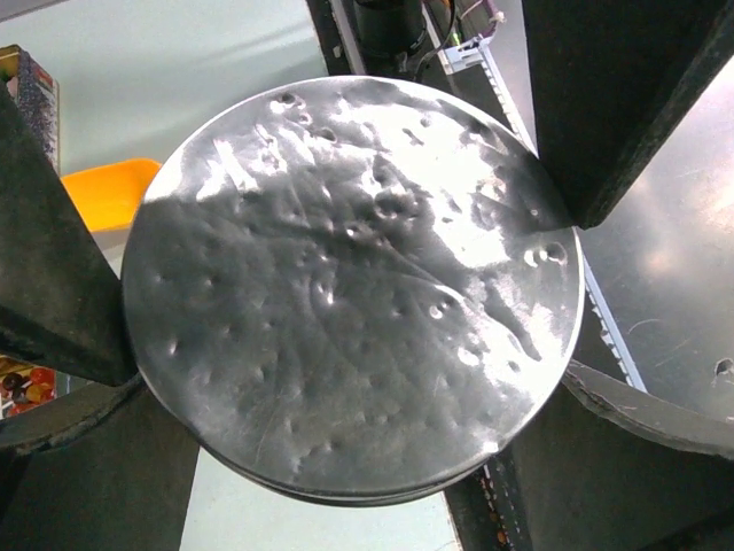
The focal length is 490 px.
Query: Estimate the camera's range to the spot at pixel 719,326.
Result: The range from the camera to the spot at pixel 719,326 is 36.0 cm.
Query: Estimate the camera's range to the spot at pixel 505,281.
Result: The range from the camera to the spot at pixel 505,281 is 8.6 cm.
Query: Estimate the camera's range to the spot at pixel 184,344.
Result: The range from the camera to the spot at pixel 184,344 is 8.2 cm.
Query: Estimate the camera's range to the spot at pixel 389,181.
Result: The range from the camera to the spot at pixel 389,181 is 9.3 cm.
